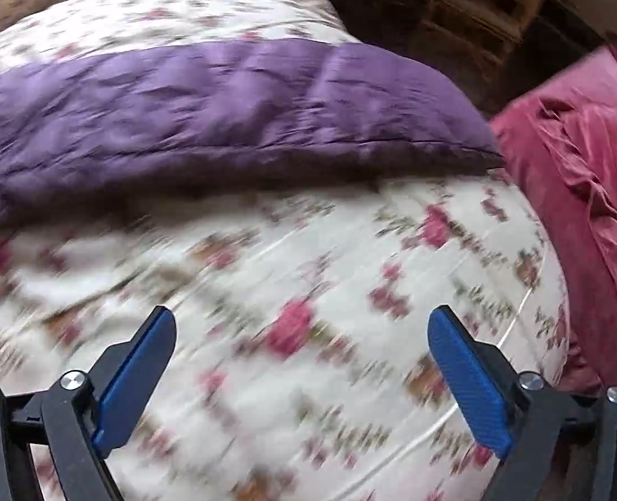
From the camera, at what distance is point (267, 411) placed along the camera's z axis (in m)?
0.167

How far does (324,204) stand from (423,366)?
12.0 cm

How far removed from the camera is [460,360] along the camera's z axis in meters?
0.090

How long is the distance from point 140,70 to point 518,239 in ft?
1.046

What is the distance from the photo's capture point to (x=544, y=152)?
39.2cm

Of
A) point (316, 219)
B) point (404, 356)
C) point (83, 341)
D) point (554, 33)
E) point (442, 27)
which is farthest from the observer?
point (554, 33)

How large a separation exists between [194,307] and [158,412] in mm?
63

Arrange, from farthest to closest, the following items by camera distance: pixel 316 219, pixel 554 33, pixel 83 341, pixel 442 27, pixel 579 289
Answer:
pixel 554 33
pixel 442 27
pixel 579 289
pixel 316 219
pixel 83 341

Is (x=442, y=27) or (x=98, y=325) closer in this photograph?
(x=98, y=325)

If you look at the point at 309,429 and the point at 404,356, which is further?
the point at 404,356

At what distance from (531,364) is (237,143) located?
0.831 feet

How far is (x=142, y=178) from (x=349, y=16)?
1483mm

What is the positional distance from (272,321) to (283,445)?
7.0 cm

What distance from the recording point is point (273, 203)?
21.7 cm

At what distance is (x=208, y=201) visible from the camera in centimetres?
20.8

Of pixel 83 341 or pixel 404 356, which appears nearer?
pixel 83 341

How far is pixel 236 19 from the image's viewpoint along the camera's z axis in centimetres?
28.7

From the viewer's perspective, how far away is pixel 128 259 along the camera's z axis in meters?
0.183

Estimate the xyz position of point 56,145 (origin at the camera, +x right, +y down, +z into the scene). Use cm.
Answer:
(-15.9, -6.3, 16.6)

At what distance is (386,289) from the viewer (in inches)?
8.11

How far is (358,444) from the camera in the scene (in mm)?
165

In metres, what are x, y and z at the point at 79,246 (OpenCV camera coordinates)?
(-0.139, 0.000, 0.175)

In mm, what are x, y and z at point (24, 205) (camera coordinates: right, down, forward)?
(-178, -23, 159)
